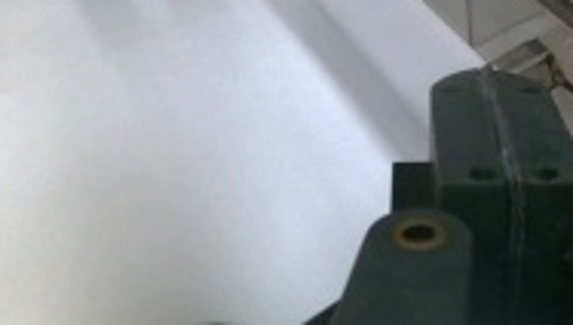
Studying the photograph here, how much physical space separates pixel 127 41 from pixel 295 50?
0.050 meters

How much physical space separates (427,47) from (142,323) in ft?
0.312

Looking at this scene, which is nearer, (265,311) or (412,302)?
(412,302)

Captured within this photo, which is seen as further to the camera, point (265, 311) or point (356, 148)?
point (356, 148)

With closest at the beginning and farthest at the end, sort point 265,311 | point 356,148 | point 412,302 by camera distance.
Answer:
point 412,302 < point 265,311 < point 356,148

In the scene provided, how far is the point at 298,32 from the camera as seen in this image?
0.188m

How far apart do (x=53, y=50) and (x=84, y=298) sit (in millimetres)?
84

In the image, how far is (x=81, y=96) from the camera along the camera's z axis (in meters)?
0.188

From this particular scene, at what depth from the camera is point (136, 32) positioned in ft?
0.660

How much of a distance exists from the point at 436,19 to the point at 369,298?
0.439 ft

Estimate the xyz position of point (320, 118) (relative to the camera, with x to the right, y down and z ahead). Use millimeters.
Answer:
(9, -11, 166)

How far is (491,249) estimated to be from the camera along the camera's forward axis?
0.250 ft

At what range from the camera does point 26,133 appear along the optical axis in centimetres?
18.3

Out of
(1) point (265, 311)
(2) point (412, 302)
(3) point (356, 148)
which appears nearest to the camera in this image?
(2) point (412, 302)

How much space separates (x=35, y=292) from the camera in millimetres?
152

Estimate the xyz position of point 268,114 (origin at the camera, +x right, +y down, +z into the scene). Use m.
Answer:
(-0.004, -0.012, 0.170)

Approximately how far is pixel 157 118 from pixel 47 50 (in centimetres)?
4.8

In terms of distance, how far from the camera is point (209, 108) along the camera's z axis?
176 mm

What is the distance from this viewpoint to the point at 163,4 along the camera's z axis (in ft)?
0.682

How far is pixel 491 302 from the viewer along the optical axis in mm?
78

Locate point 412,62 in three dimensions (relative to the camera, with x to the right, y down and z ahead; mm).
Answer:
(33, -26, 172)
